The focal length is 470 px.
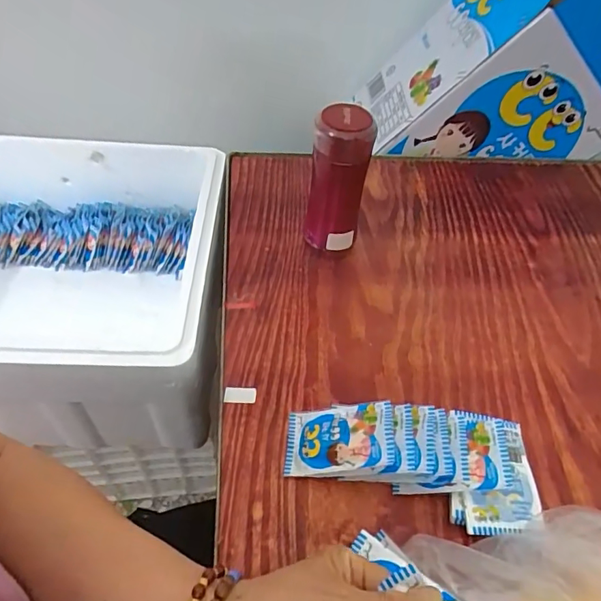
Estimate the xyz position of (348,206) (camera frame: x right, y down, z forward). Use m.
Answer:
(0.057, -0.111, 0.550)

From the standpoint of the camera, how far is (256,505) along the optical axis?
1.358ft

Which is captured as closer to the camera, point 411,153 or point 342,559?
point 342,559

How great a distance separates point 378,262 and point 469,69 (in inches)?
13.17

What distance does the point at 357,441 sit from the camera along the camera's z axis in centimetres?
42.5

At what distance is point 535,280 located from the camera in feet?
2.029

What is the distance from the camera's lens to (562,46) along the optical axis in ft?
2.156

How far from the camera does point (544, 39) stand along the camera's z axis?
0.648 metres

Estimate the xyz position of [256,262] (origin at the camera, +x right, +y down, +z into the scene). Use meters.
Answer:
(-0.057, -0.050, 0.608)

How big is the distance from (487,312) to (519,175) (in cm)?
33.0

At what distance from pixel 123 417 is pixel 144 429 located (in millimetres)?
39

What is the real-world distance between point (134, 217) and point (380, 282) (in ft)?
1.456

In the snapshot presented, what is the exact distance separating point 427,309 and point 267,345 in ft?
0.674

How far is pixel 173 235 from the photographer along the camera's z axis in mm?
784

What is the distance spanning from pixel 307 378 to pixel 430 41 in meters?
0.647

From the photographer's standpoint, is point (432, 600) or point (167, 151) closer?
point (432, 600)

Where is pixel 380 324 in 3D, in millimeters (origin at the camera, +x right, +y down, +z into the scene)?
(95, 29, 553)

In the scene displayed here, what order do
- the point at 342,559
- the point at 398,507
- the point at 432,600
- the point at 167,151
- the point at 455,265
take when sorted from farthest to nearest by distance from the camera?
the point at 167,151, the point at 455,265, the point at 398,507, the point at 342,559, the point at 432,600

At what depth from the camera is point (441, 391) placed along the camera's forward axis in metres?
0.504

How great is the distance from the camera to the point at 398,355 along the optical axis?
20.74 inches

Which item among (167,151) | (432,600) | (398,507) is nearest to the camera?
(432,600)

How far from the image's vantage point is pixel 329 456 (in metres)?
0.428

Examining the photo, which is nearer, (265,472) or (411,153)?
(265,472)
